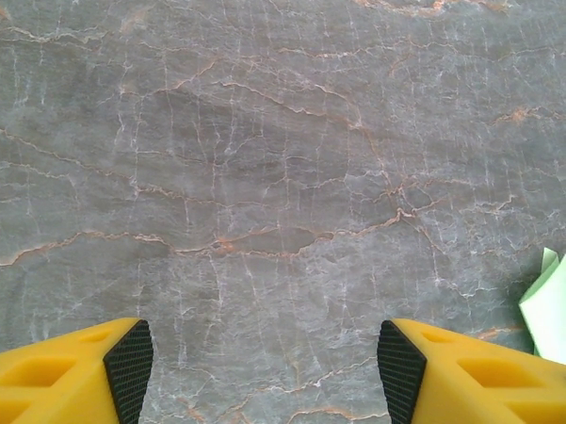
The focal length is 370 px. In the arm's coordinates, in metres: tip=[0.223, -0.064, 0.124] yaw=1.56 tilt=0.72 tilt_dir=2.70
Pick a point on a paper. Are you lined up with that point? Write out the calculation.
Paper: at (543, 301)
Going straight down, the gripper lands at: (194, 302)
Offset right in the picture ≈ 0.237 m
Offset up in the picture ≈ -0.006 m
Picture right, in the arm's axes = (cos(yaw), sin(yaw)) = (cos(1.56), sin(1.56)) = (0.011, 1.000)
Picture up, in the arm's axes = (-sin(yaw), cos(yaw)) = (-1.000, 0.011)
Move = offset right · picture right + offset up · picture up = 0.237 · (0.011, 1.000) + (-0.006) · (-1.000, 0.011) = (0.009, 0.237) m
Target = tip + move = (0.223, -0.064) + (0.009, 0.237) = (0.232, 0.173) m
Distance to move = √(0.009² + 0.237²) = 0.237 m
Lined up (within 0.02 m)? 0.237 ≥ 0.02, so no
